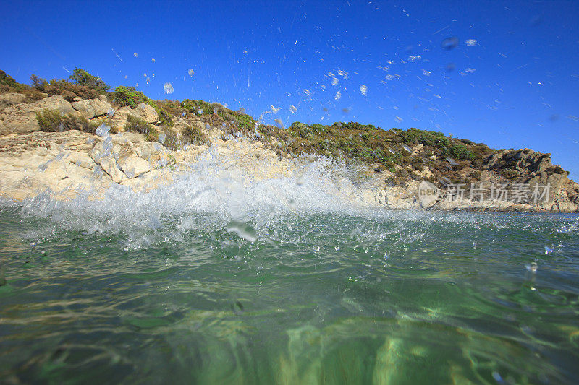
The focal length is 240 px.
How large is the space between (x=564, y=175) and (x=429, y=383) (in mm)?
35103

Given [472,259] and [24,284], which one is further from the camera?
[472,259]

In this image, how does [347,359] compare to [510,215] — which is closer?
[347,359]

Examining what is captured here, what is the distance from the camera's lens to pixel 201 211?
791 cm

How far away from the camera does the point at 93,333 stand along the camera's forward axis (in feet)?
5.51

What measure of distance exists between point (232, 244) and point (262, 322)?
2.36 m

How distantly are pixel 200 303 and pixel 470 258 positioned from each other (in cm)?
421

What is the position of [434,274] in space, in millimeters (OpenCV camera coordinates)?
(1875, 1066, 3051)

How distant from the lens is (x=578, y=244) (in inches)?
217

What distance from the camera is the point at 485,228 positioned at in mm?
7605

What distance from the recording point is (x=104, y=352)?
4.92 ft

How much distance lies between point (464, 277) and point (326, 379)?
2.47 meters

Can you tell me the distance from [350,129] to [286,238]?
28.3 metres

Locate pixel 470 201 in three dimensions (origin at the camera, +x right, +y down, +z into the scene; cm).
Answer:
(1602, 77, 2095)

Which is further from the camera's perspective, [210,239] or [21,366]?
[210,239]

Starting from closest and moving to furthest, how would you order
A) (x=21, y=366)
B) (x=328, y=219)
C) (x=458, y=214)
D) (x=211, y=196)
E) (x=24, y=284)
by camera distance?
(x=21, y=366), (x=24, y=284), (x=328, y=219), (x=211, y=196), (x=458, y=214)

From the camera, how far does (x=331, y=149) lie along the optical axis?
22.4m

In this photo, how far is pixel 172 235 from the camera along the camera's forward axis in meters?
4.66

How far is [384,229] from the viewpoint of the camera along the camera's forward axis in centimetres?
629

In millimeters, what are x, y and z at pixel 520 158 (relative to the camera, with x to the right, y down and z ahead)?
(24188, -3558, 24703)

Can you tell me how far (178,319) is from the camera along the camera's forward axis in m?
1.95

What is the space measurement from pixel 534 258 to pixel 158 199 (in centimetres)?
1197

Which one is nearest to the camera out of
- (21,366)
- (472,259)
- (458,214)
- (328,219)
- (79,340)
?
(21,366)
